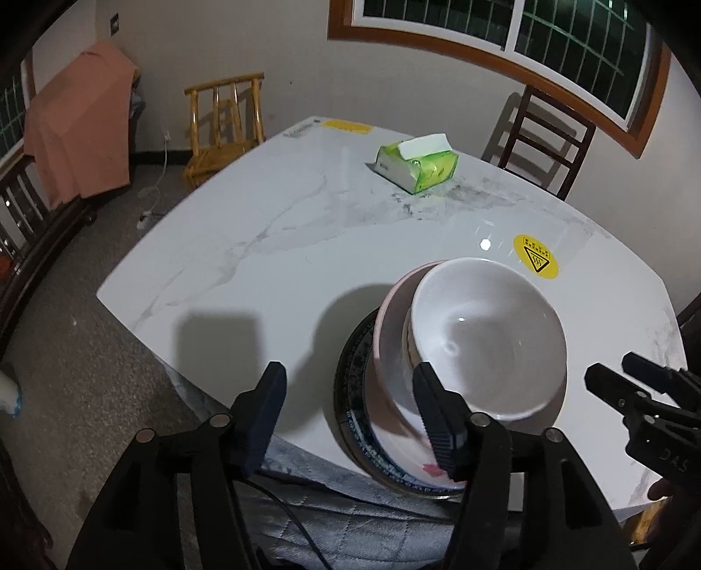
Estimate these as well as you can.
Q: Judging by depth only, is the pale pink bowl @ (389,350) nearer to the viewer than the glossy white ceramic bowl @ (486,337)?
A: yep
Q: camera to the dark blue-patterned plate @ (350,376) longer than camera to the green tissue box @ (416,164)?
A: nope
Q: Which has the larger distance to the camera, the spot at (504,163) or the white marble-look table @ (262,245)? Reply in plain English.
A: Looks like the spot at (504,163).
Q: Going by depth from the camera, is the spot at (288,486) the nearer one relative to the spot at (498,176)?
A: yep
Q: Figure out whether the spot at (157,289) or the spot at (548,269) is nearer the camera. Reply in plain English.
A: I'd say the spot at (157,289).
